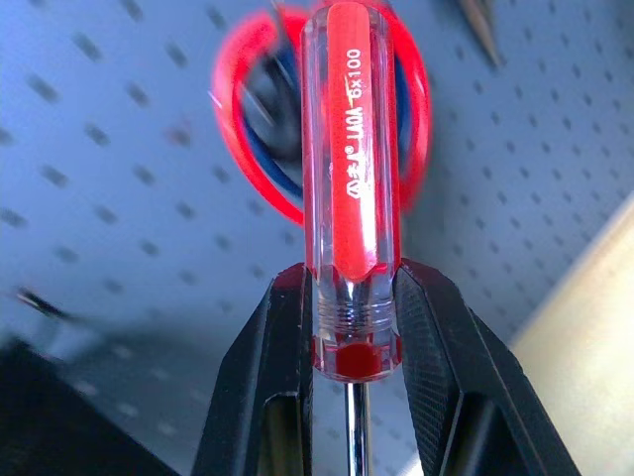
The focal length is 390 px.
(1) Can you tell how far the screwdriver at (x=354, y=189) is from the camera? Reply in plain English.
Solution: Close to 9.9 centimeters.
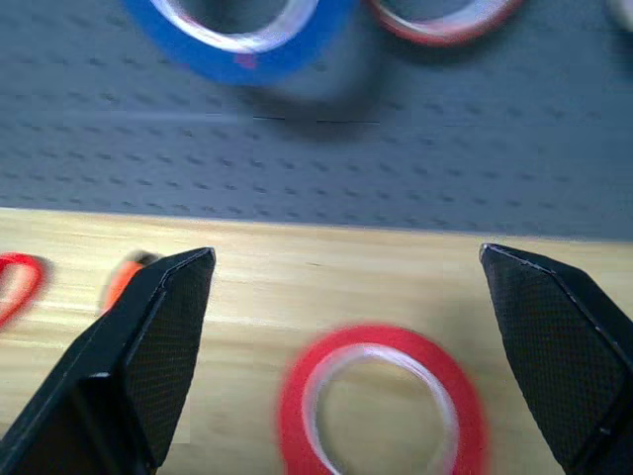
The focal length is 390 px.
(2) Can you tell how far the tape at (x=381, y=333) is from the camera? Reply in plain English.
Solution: Close to 24.8 centimeters.
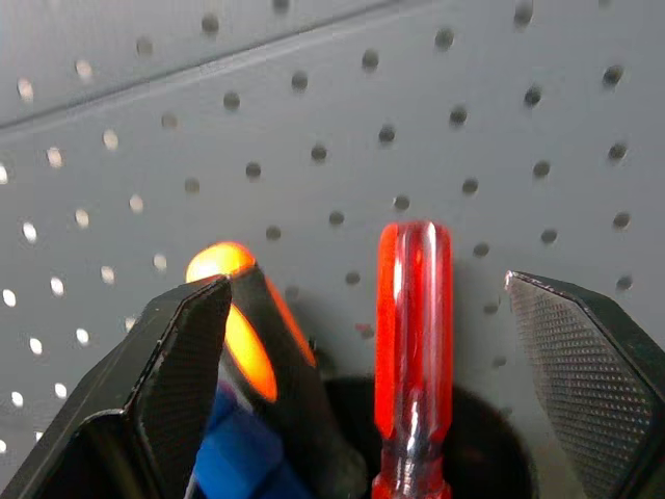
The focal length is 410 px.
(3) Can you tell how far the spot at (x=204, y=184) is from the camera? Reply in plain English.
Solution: Close to 16.9 centimeters.
